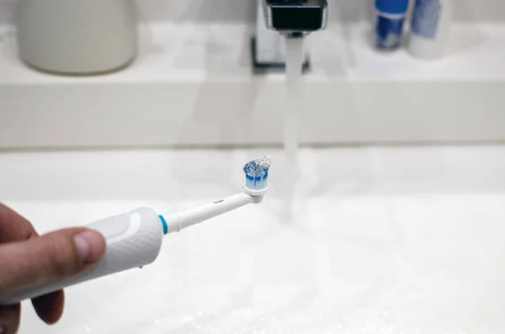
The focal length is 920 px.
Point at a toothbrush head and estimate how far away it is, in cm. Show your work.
Pixel: (257, 176)
Opposite edges: (252, 195), (263, 156)
Apparent size = sqrt((263 - 252)**2 + (195 - 156)**2) = 41 px
Physical size ~ 2.4 cm
Distance from the camera = focal length * physical size / apparent size = 920 * 2.4 / 41 = 53.9 cm
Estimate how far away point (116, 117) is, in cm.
68.7
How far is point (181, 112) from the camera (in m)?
0.69
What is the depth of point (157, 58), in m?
0.70
